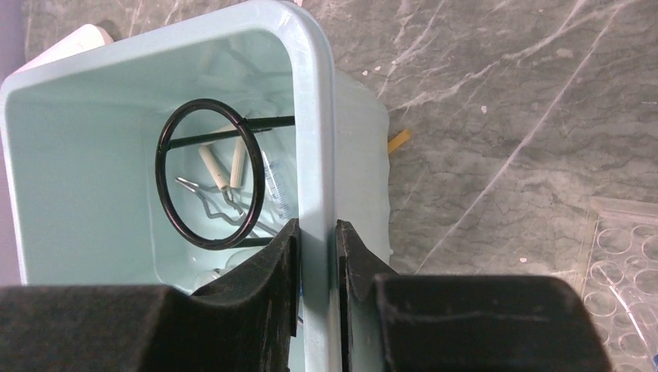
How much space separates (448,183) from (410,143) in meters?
0.04

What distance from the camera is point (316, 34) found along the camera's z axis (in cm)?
12.8

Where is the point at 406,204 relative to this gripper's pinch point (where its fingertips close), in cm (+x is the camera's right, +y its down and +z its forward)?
(6.3, -0.3, 11.8)

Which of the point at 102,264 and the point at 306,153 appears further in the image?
the point at 102,264

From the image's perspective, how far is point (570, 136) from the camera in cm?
20.9

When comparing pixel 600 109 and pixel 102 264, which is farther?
pixel 102 264

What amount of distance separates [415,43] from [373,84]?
42 mm

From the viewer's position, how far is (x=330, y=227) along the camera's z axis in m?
0.13

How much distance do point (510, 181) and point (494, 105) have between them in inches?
2.08

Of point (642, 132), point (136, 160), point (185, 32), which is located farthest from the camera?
point (136, 160)

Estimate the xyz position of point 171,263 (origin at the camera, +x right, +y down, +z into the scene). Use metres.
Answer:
(-0.181, 0.087, 0.371)

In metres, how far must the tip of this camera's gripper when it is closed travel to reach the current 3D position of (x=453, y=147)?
0.14

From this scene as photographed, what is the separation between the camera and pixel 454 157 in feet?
0.80

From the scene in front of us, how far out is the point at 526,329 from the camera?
3.1 centimetres

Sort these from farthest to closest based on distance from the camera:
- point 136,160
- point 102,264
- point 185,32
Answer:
point 136,160
point 102,264
point 185,32

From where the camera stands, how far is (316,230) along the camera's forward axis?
12.9 centimetres

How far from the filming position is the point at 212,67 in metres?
0.18

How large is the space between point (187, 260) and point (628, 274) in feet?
1.29

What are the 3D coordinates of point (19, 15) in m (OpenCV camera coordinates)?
(-0.487, -0.261, 0.517)

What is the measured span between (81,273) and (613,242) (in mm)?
412

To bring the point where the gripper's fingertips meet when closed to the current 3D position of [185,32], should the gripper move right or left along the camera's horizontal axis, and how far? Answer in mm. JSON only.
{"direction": "left", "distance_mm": 62}

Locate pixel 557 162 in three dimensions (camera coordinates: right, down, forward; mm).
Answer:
(143, -14, 215)

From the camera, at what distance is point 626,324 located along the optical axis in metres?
0.21

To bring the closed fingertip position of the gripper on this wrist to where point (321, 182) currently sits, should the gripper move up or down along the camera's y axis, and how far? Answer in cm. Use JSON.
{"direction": "up", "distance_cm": 1.9}

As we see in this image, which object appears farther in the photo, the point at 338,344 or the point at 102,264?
the point at 102,264

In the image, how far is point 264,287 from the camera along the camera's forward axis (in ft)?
0.23
